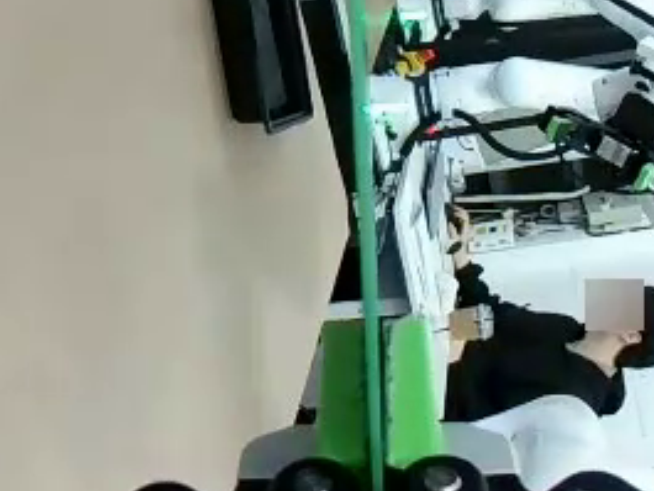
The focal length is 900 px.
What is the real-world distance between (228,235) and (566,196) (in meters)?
5.085

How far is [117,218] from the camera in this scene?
1.530ft

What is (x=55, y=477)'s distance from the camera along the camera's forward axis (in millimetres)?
375

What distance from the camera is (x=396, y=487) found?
0.120m

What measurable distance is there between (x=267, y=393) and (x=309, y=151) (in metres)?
0.290

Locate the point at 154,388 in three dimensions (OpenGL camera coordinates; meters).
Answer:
(-0.095, -0.079, -0.483)

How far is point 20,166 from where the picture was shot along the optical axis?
1.255 ft

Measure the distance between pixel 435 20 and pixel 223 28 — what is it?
6.822 feet

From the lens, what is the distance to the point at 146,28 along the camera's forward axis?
0.530 meters

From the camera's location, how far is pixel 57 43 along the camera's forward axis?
0.423 metres

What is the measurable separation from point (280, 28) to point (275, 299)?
236 millimetres

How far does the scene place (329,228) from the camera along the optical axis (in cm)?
89.8

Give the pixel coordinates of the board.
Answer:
(373,270)

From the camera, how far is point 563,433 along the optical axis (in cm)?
94.6

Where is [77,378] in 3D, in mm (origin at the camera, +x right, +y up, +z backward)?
(-117, -64, -408)
